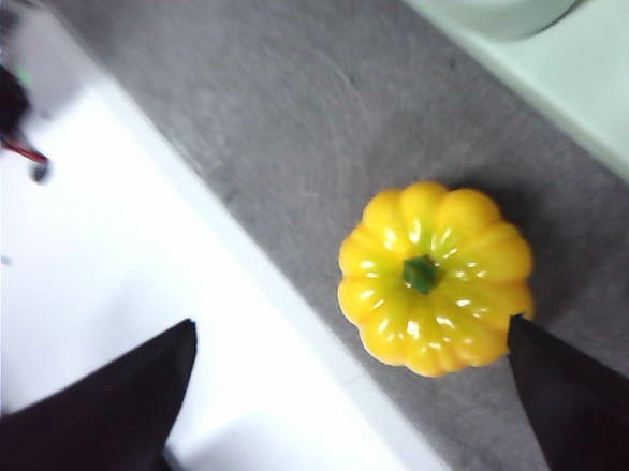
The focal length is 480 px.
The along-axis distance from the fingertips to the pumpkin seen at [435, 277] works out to 6.0 cm.
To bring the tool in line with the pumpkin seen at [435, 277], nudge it right.
